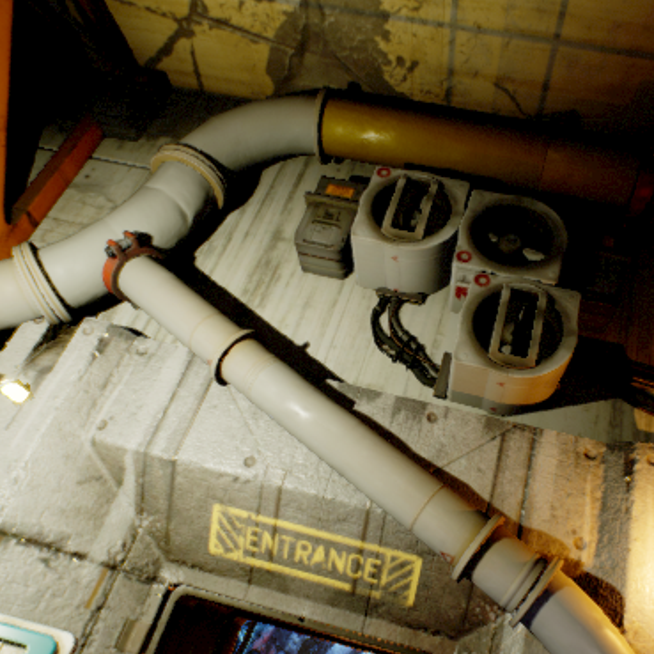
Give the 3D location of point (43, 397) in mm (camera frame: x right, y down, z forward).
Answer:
(-1921, 518, 4245)

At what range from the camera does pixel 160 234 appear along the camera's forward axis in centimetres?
483

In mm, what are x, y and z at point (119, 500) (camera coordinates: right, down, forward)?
(-1427, 1238, 4148)

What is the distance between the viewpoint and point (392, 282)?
15.6ft

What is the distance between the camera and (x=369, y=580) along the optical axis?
12.0 feet

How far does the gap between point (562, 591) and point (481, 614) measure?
2.81 feet

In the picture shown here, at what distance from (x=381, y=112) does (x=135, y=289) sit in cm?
255

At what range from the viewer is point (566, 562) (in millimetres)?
3241

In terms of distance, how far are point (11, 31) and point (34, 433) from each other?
331 centimetres

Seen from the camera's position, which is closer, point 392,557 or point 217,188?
point 392,557

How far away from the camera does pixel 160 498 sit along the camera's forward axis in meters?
4.07

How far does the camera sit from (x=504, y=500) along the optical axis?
3.49m

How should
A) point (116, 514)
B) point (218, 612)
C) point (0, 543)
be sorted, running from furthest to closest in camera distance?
point (218, 612) → point (116, 514) → point (0, 543)

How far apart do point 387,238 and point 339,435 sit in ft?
5.46

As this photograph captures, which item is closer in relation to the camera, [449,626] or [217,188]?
[449,626]

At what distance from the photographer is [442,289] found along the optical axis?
486 centimetres

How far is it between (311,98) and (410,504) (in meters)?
3.77

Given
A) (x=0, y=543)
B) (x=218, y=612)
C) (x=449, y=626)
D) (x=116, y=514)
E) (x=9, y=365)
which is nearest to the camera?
(x=449, y=626)

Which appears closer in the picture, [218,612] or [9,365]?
[9,365]

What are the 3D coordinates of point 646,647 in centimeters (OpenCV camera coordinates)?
(178, 180, 279)

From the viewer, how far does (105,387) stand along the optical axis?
437 centimetres

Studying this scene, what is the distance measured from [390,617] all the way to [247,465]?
1.43 m

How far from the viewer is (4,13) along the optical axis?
5.18 m
